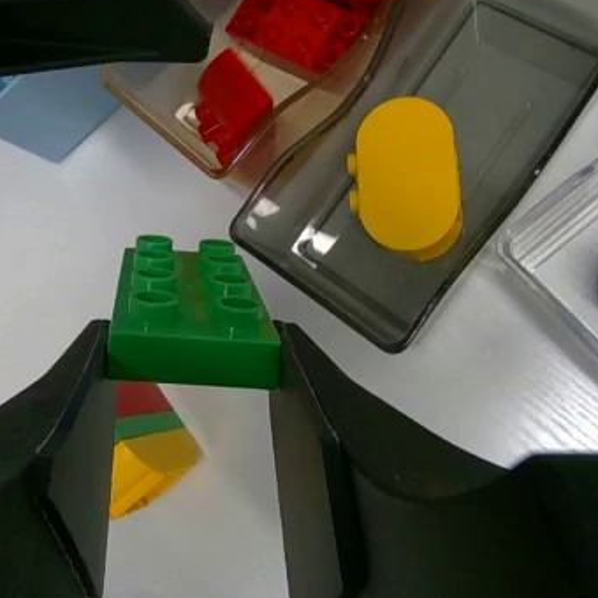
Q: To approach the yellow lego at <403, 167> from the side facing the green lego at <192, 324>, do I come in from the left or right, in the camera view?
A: left
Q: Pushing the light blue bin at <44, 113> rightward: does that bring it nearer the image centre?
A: yes
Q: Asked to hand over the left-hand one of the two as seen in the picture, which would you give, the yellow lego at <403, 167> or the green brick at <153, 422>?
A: the green brick
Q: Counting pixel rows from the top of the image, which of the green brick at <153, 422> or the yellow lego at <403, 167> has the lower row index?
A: the yellow lego
